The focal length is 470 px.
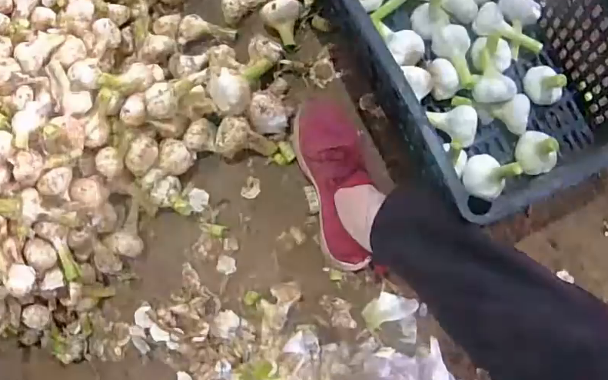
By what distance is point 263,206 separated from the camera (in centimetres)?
68.7

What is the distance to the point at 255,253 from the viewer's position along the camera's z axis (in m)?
0.684

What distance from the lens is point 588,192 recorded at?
62.7 centimetres

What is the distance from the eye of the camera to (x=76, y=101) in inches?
23.55

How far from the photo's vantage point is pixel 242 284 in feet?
2.242

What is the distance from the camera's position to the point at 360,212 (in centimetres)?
56.6

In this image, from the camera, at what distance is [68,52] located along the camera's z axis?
59.4 cm

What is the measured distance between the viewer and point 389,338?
2.075 feet
